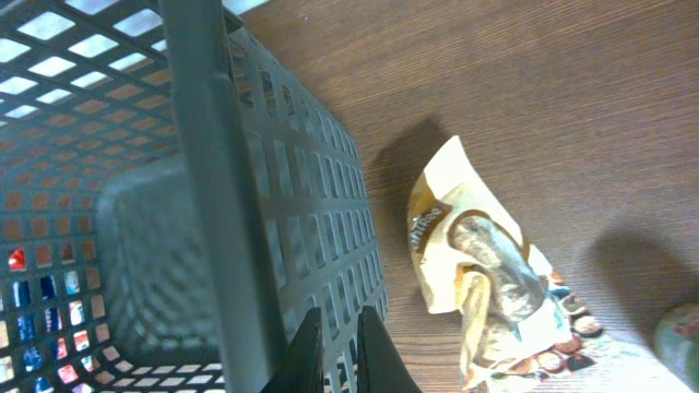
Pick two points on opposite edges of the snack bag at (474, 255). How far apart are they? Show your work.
True size ≈ 17.8 cm
Opposite edges: (431, 159), (522, 361)
Size in the image = √((522 − 431)² + (361 − 159)²) = 222 px
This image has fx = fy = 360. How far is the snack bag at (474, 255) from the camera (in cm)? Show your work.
Depth = focal length × true size / size in the image = 360 × 17.8 / 222 = 28.9 cm
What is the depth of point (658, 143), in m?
0.282
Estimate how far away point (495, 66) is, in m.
0.324
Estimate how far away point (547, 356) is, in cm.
28.8
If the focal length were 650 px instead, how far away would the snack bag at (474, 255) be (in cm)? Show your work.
Depth = focal length × true size / size in the image = 650 × 17.8 / 222 = 52.1 cm
